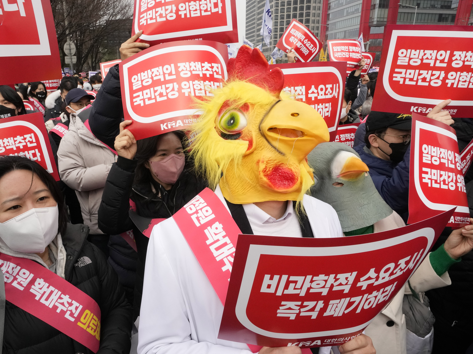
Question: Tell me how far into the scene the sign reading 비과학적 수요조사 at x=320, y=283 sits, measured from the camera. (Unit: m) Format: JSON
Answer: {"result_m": 0.67}

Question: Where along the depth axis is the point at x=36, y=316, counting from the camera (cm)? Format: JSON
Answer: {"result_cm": 105}

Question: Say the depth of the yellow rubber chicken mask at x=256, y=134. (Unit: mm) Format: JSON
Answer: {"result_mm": 839}

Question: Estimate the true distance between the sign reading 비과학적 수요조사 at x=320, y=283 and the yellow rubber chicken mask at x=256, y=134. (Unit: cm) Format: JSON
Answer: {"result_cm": 33}

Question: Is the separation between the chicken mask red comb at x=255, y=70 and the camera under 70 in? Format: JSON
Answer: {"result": true}

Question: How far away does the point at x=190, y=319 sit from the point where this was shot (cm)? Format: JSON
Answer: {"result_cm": 86}

